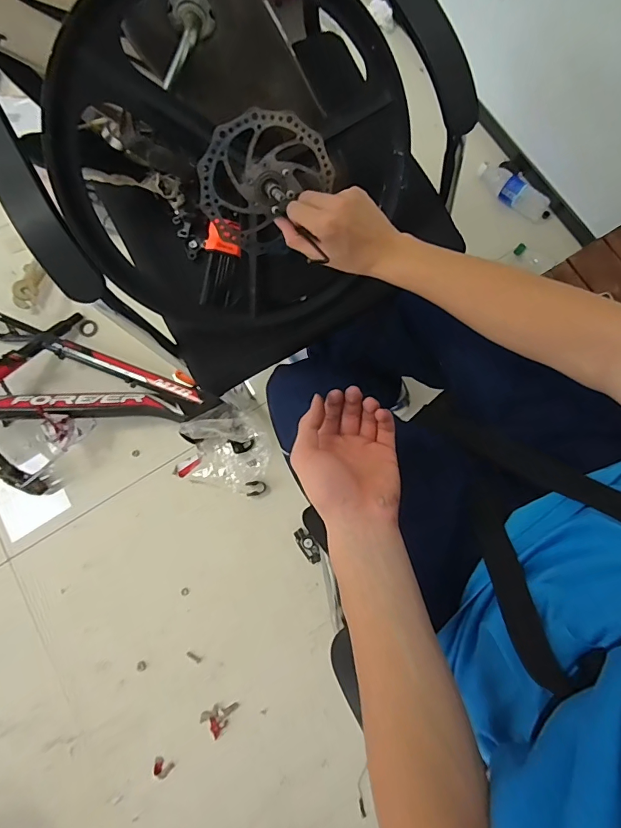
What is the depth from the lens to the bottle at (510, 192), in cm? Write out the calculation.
Edge pixels: (483, 163), (546, 219)
Physical size across the line of sight ≈ 22.7 cm
Apparent size = √((546 − 483)² + (219 − 163)²) = 84 px
Focal length ≈ 430 px
Depth = focal length × physical size ÷ apparent size = 430 × 22.7 ÷ 84 = 116.2 cm
